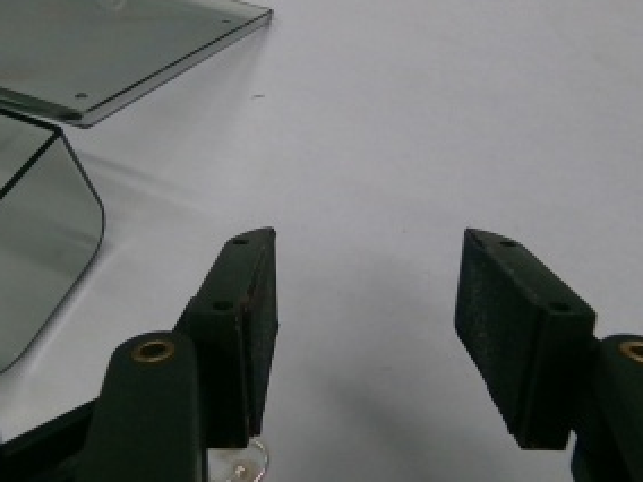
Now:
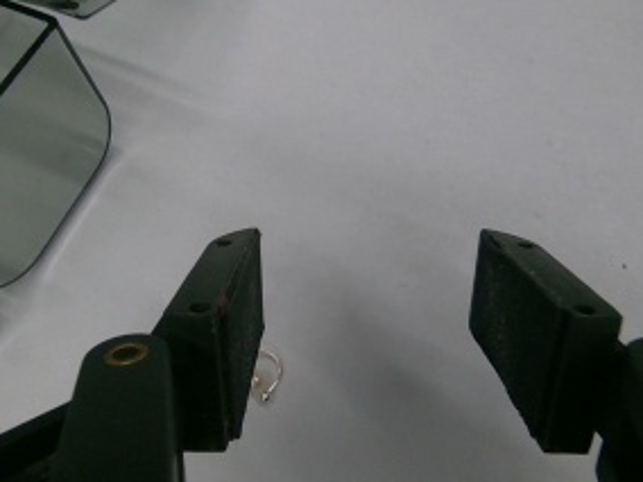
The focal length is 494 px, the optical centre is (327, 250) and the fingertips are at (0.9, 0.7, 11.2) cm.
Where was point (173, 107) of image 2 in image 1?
[163, 205]
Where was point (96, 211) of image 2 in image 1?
[86, 303]
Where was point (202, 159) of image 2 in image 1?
[191, 252]
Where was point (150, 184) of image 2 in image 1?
[141, 276]
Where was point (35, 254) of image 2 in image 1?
[22, 347]
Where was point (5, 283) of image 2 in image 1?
out of view
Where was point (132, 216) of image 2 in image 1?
[121, 307]
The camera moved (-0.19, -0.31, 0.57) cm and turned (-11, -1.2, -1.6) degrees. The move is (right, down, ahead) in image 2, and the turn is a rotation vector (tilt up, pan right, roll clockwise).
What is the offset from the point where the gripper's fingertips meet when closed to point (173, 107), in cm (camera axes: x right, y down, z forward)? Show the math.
Same point in image 1: (163, 205)
Lens distortion: small
With the camera's turn undone = (163, 205) rotated by (11, 1.2, 1.6) degrees = (171, 102)
Parallax in y = 102 - 107 = -5 px, too small to triangulate
Estimated depth ~ 15.6 cm
Right of the camera = (x - centre x) * depth / focal length = (173 - 327) * 15.6 / 494 = -4.9 cm
Down from the camera = (y - centre y) * depth / focal length = (107 - 250) * 15.6 / 494 = -4.5 cm
Offset = (right, down, depth) - fingertips = (-4.9, -4.5, 15.6) - (0.9, 0.7, 11.2) = (-5.8, -5.2, 4.4) cm
Between the fingers? no
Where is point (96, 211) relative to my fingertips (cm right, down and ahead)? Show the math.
Same point in image 1: (86, 303)
Lens distortion: small, but the point shifts too little to triangulate reliably
Estimated depth ~ 14.3 cm
Right of the camera = (x - centre x) * depth / focal length = (96 - 327) * 14.3 / 494 = -6.7 cm
Down from the camera = (y - centre y) * depth / focal length = (211 - 250) * 14.3 / 494 = -1.1 cm
Offset = (right, down, depth) - fingertips = (-6.7, -1.1, 14.3) - (0.9, 0.7, 11.2) = (-7.6, -1.8, 3.1) cm
Between the fingers? no
